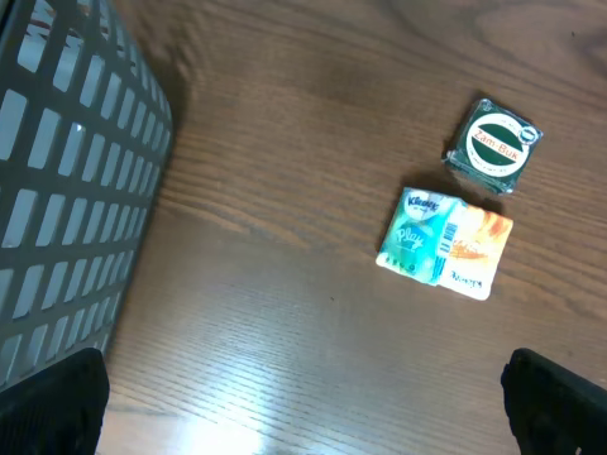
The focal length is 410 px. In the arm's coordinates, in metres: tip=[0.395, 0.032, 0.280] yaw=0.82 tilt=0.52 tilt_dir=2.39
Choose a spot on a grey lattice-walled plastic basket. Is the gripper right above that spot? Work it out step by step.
Grey lattice-walled plastic basket: at (33, 115)
Spot straight below the gripper: (300, 285)
Gap right in the image ≈ -0.112 m
Gap up in the image ≈ 0.084 m
Image right, in the arm's axes = (cos(yaw), sin(yaw)) = (cos(0.82), sin(0.82)) = (0.682, 0.731)
Image up, in the arm's axes = (-sin(yaw), cos(yaw)) = (-0.731, 0.682)
Move = gap right × image right + gap up × image up = -0.112 × (0.682, 0.731) + 0.084 × (-0.731, 0.682) = (-0.138, -0.025) m
Target = tip + move = (0.395, 0.032) + (-0.138, -0.025) = (0.257, 0.007) m
Length of the move = √((-0.138)² + (-0.025)²) = 0.140 m
Lined up (within 0.02 m)? 0.140 ≥ 0.02, so no
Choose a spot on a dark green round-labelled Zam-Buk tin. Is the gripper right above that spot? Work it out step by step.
Dark green round-labelled Zam-Buk tin: at (498, 138)
Spot straight below the gripper: (300, 285)
Gap right in the image ≈ 0.173 m
Gap up in the image ≈ 0.131 m
Image right, in the arm's axes = (cos(yaw), sin(yaw)) = (cos(0.82), sin(0.82)) = (0.682, 0.731)
Image up, in the arm's axes = (-sin(yaw), cos(yaw)) = (-0.731, 0.682)
Move = gap right × image right + gap up × image up = 0.173 × (0.682, 0.731) + 0.131 × (-0.731, 0.682) = (0.022, 0.216) m
Target = tip + move = (0.395, 0.032) + (0.022, 0.216) = (0.417, 0.248) m
Length of the move = √(0.022² + 0.216²) = 0.217 m
Lined up (within 0.02 m)? 0.217 ≥ 0.02, so no
